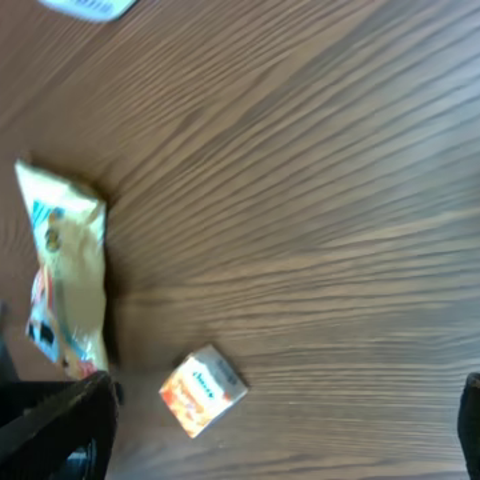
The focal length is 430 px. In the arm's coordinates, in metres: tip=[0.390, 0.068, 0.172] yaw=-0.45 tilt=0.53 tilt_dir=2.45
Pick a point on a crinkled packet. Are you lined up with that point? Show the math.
Crinkled packet: at (66, 207)
Going straight down, the gripper lands at: (443, 216)
Error right in the image ≈ -0.304 m
Error up in the image ≈ -0.024 m (as if seen from straight overhead; perspective puts the point's pixel above the landing spot)
Image right, in the arm's axes = (cos(yaw), sin(yaw)) = (cos(-0.45), sin(-0.45)) = (0.900, -0.435)
Image up, in the arm's axes = (-sin(yaw), cos(yaw)) = (0.435, 0.900)
Move = error right * image right + error up * image up = -0.304 * (0.900, -0.435) + (-0.024) * (0.435, 0.900) = (-0.284, 0.111) m
Target = tip + move = (0.390, 0.068) + (-0.284, 0.111) = (0.106, 0.179) m
Distance to move = sqrt((-0.284)^2 + 0.111^2) = 0.305 m
Lined up (within 0.02 m)? 0.305 >= 0.02, so no
